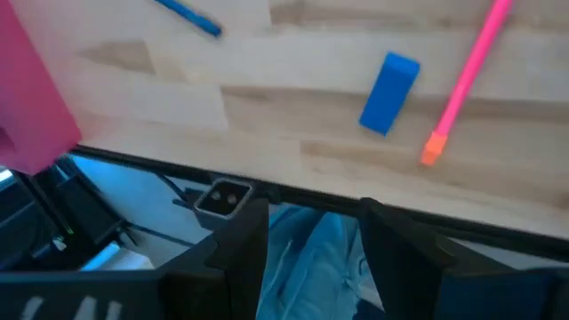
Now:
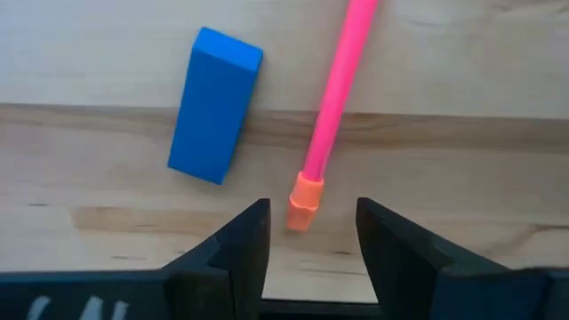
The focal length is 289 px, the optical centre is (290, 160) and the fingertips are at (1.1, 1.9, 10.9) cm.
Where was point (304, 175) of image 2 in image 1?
[436, 133]
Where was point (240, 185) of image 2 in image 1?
[396, 136]
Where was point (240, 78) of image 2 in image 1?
[406, 79]
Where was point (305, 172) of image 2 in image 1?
[437, 131]
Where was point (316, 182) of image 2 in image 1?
[442, 137]
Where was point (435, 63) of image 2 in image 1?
[531, 70]
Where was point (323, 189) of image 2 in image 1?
[446, 141]
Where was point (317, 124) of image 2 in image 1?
[448, 105]
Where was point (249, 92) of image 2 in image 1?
[409, 86]
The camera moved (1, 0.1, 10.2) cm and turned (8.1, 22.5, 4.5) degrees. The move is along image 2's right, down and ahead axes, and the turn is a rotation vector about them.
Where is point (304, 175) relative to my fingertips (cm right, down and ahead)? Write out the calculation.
In image 1: (436, 133)
Lens distortion: small
Corrected for the turn = (436, 133) rotated by (-8.1, -22.5, -4.5) degrees = (311, 169)
Shift in x = 311 - 304 = 7 px, too small to triangulate
Depth: about 10.2 cm
Right of the camera = (x - centre x) * depth / focal length = (304 - 290) * 10.2 / 289 = 0.5 cm
Down from the camera = (y - centre y) * depth / focal length = (175 - 160) * 10.2 / 289 = 0.5 cm
Offset = (right, down, depth) - fingertips = (0.5, 0.5, 10.2) - (1.1, 1.9, 10.9) = (-0.6, -1.4, -0.7) cm
Would the fingertips close on that exact spot? maybe
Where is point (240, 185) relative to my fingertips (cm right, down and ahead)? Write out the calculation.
In image 1: (396, 136)
Lens distortion: small
Corrected for the turn = (396, 136) rotated by (-8.1, -22.5, -4.5) degrees = (277, 174)
Shift in x = 277 - 240 = 37 px
Pixels from centre = 277 - 290 = -13 px
Depth = (focal length * move right - pixels from centre * move ahead) / shift = (289 * 1 - (-13) * 10.2) / 37 = (289 - (-132.6)) / 37 = 421.6 / 37 = 11.4 cm
Right of the camera = (x - centre x) * depth / focal length = (240 - 290) * 11.4 / 289 = -2.0 cm
Down from the camera = (y - centre y) * depth / focal length = (185 - 160) * 11.4 / 289 = 1.0 cm
Offset = (right, down, depth) - fingertips = (-2.0, 1.0, 11.4) - (1.1, 1.9, 10.9) = (-3.1, -0.9, 0.5) cm
Would the fingertips close on that exact spot? maybe
